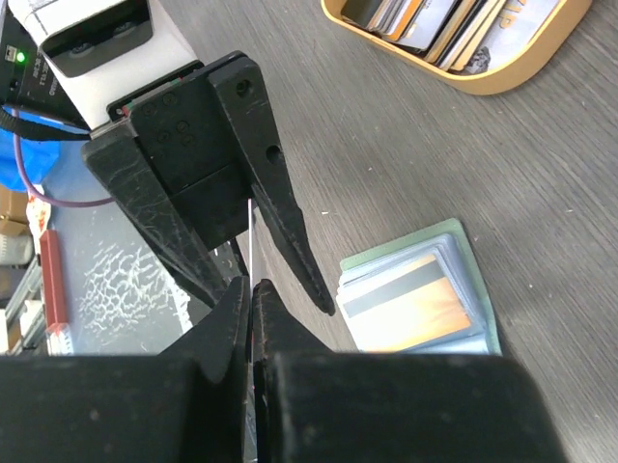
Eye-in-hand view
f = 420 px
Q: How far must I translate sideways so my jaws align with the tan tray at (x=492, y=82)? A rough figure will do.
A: 15 centimetres right, roughly.
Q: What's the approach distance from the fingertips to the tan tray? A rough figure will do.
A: That'd be 16 centimetres.
